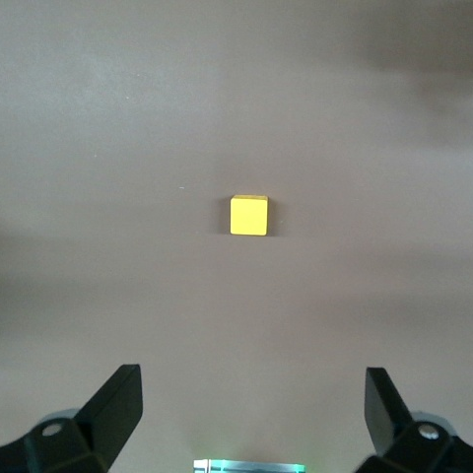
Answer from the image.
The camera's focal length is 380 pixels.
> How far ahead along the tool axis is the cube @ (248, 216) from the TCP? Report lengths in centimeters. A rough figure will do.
37 cm.
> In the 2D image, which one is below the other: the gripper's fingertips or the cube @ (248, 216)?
The gripper's fingertips.
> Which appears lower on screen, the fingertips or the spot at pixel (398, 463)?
The spot at pixel (398, 463).
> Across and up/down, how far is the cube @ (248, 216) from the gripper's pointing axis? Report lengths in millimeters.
31 mm to the left and 47 mm up.
